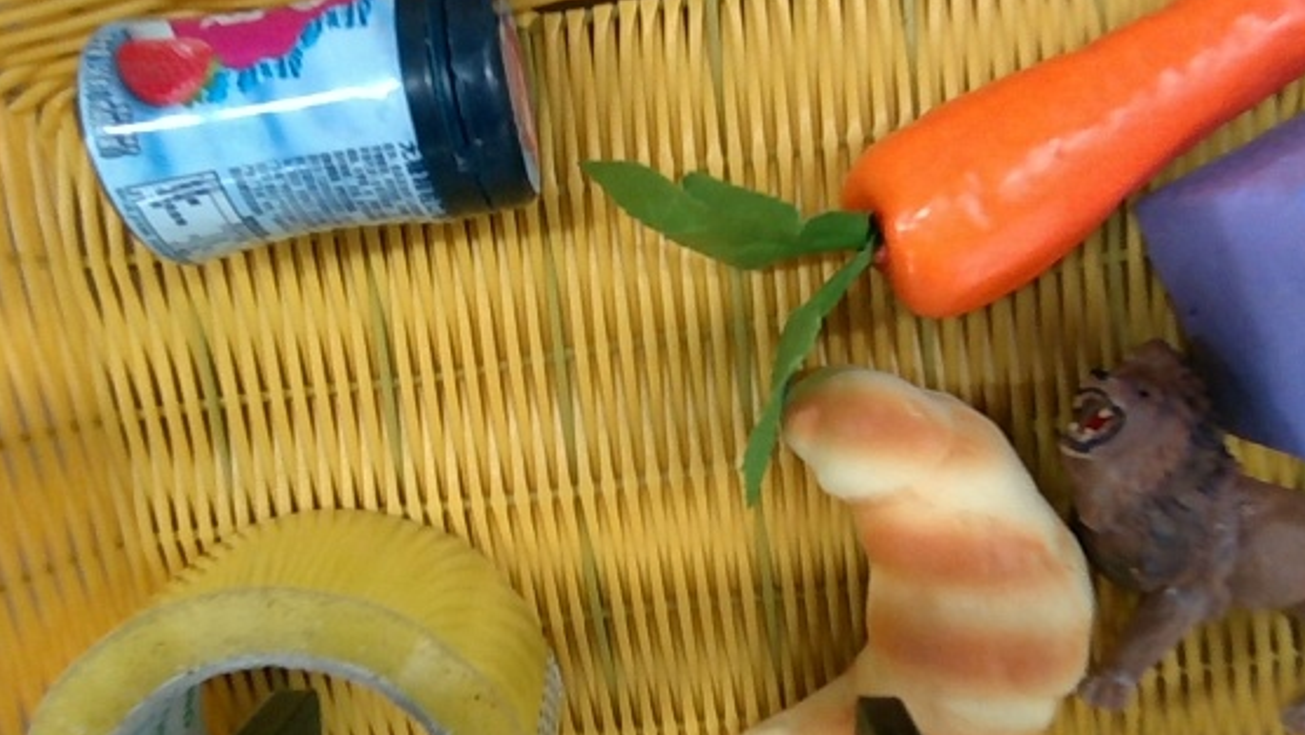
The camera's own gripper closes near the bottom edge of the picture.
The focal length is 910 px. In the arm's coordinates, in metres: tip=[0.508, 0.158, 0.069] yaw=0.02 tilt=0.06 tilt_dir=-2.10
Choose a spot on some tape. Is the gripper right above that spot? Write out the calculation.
Tape: at (515, 689)
Spot straight below the gripper: (619, 575)
Gap right in the picture ≈ -0.020 m
Gap up in the picture ≈ -0.012 m
Picture right, in the arm's axes = (cos(yaw), sin(yaw)) = (cos(0.02), sin(0.02)) = (1.000, 0.020)
Picture up, in the arm's axes = (-sin(yaw), cos(yaw)) = (-0.020, 1.000)
Move = gap right · picture right + gap up · picture up = -0.020 · (1.000, 0.020) + (-0.012) · (-0.020, 1.000) = (-0.020, -0.012) m
New position = tip + move = (0.508, 0.158) + (-0.020, -0.012) = (0.488, 0.146) m
Length of the move = √((-0.020)² + (-0.012)²) = 0.023 m
Lined up (within 0.02 m)? 0.023 ≥ 0.02, so no
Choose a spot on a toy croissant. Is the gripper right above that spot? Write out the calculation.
Toy croissant: at (947, 607)
Spot straight below the gripper: (619, 575)
Gap right in the picture ≈ 0.072 m
Gap up in the picture ≈ 0.007 m (measured parallel to the ground, though from here the point appears below the landing spot)
Picture right, in the arm's axes = (cos(yaw), sin(yaw)) = (cos(0.02), sin(0.02)) = (1.000, 0.020)
Picture up, in the arm's axes = (-sin(yaw), cos(yaw)) = (-0.020, 1.000)
Move = gap right · picture right + gap up · picture up = 0.072 · (1.000, 0.020) + 0.007 · (-0.020, 1.000) = (0.072, 0.008) m
New position = tip + move = (0.508, 0.158) + (0.072, 0.008) = (0.580, 0.166) m
Length of the move = √(0.072² + 0.008²) = 0.072 m
Lined up (within 0.02 m)? 0.072 ≥ 0.02, so no
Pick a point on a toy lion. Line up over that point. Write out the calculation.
Toy lion: at (1216, 524)
Spot straight below the gripper: (619, 575)
Gap right in the picture ≈ 0.131 m
Gap up in the picture ≈ 0.023 m
Picture right, in the arm's axes = (cos(yaw), sin(yaw)) = (cos(0.02), sin(0.02)) = (1.000, 0.020)
Picture up, in the arm's axes = (-sin(yaw), cos(yaw)) = (-0.020, 1.000)
Move = gap right · picture right + gap up · picture up = 0.131 · (1.000, 0.020) + 0.023 · (-0.020, 1.000) = (0.131, 0.026) m
New position = tip + move = (0.508, 0.158) + (0.131, 0.026) = (0.639, 0.184) m
Length of the move = √(0.131² + 0.026²) = 0.134 m
Already lined up (within 0.02 m)? 0.134 ≥ 0.02, so no
